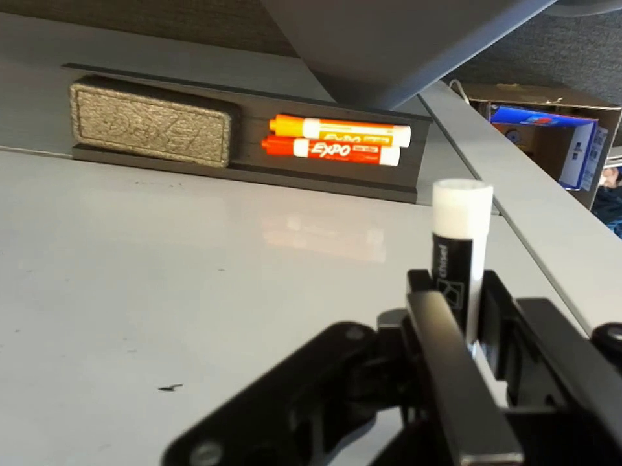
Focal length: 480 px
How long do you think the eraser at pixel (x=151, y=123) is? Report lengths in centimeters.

13.1 cm or so.

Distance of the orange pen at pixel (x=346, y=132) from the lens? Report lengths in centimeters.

About 41.3 cm.

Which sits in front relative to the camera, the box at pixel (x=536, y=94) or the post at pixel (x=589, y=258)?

The post.

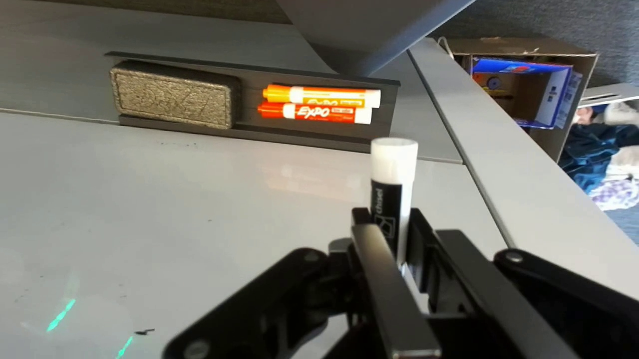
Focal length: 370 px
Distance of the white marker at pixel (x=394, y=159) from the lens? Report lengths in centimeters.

About 14.0 cm.

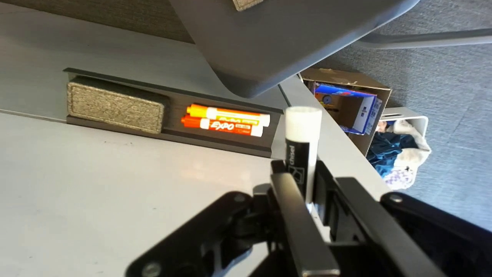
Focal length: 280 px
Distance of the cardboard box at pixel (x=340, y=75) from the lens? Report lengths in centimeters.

About 121.8 cm.

